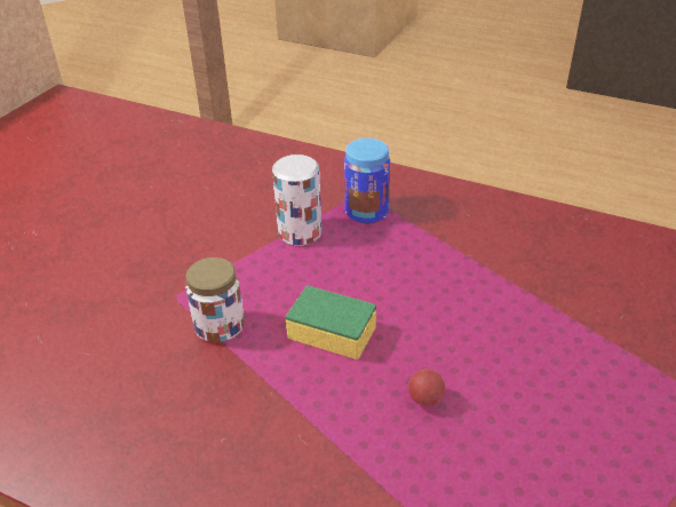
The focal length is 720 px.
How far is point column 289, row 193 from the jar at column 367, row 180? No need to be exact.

Approximately 5 in.

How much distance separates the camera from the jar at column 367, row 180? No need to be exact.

Approximately 41 in.

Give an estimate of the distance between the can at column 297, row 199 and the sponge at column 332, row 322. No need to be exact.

Approximately 8 in.

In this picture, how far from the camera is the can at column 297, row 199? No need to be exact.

Approximately 40 in.

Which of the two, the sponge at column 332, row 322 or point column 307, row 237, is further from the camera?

Point column 307, row 237.

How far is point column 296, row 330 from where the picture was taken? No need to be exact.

Approximately 35 in.

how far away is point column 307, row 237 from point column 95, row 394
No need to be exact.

Approximately 14 in.

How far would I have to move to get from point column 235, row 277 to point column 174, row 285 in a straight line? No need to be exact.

Approximately 6 in.

